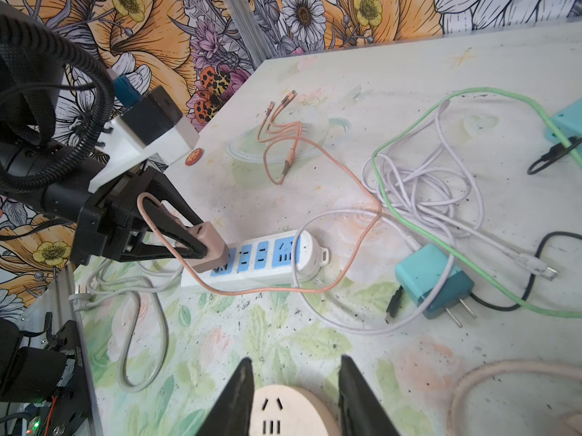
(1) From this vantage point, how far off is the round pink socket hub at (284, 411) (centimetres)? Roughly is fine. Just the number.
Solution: 19
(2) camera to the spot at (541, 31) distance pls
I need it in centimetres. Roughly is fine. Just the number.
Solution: 32
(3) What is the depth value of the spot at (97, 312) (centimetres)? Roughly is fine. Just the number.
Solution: 43
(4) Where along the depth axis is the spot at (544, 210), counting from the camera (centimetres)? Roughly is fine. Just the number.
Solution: 21
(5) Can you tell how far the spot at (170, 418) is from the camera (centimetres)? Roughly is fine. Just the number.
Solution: 26
